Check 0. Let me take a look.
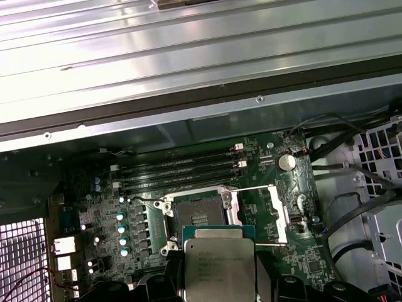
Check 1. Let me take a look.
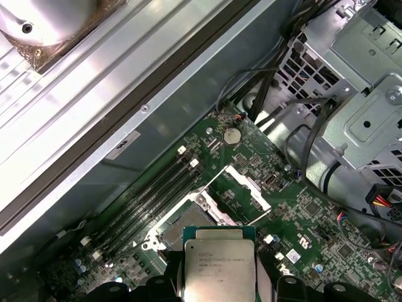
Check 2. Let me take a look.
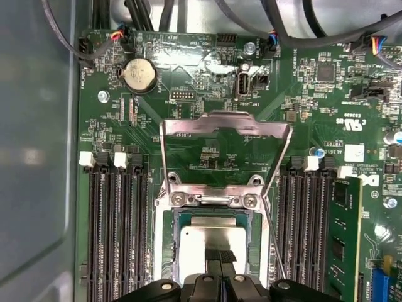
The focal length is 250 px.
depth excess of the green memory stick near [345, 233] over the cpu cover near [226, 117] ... 36 mm.
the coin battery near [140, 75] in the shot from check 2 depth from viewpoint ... 156 mm.
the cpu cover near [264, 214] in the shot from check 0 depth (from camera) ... 293 mm.
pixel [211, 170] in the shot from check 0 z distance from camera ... 299 mm.
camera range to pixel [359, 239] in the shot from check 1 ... 276 mm.
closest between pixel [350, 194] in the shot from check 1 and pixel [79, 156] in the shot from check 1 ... Pixel [79, 156] in the shot from check 1.
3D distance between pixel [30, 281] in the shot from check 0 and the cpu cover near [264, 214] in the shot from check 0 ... 248 mm.
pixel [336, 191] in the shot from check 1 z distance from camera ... 296 mm.
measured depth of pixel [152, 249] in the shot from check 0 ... 292 mm.
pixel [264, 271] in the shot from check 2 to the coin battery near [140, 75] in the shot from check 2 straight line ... 152 mm.
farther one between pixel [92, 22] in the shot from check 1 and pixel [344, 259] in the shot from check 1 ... Pixel [92, 22] in the shot from check 1.
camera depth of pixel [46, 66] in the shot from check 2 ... 131 mm.
